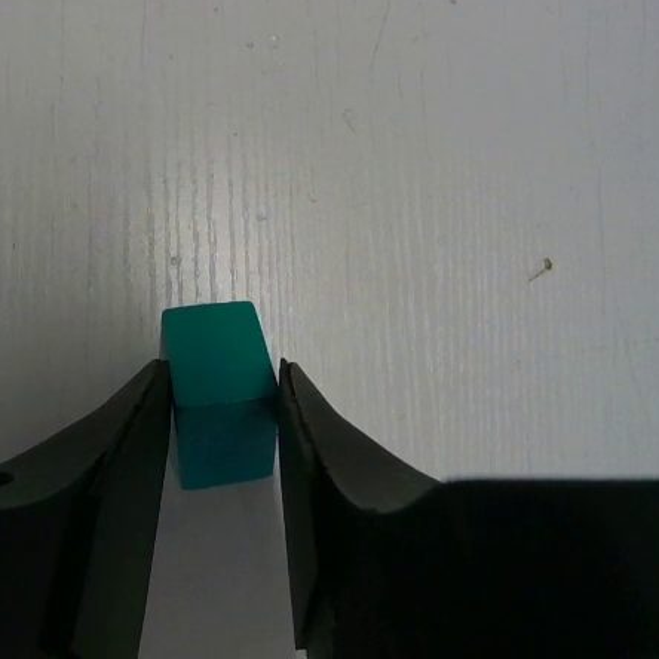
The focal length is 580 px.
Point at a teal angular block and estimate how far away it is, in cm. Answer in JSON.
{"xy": [224, 383], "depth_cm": 13.9}
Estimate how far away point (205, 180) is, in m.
0.164
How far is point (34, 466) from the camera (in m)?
0.081
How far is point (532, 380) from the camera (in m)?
0.180
